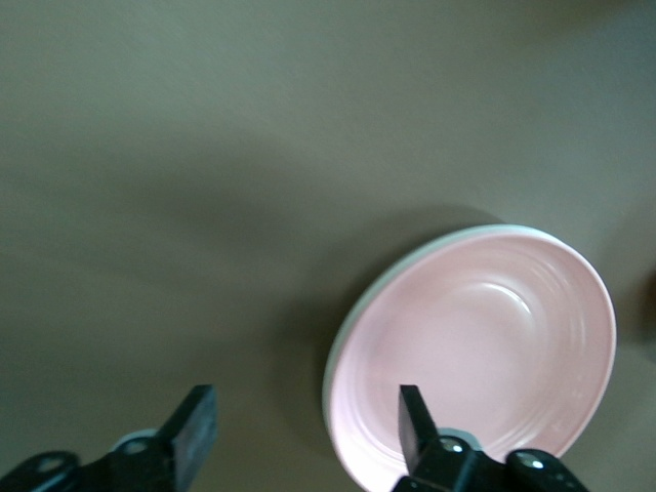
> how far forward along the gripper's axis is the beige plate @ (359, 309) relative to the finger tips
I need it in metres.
0.064 m or so.
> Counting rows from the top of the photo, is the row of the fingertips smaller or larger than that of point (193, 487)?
The row number is smaller for the fingertips.
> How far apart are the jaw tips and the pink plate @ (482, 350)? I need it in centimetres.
Close to 14.9 cm.
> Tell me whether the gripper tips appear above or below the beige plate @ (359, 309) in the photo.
The gripper tips appear below the beige plate @ (359, 309) in the photo.
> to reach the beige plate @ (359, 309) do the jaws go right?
yes
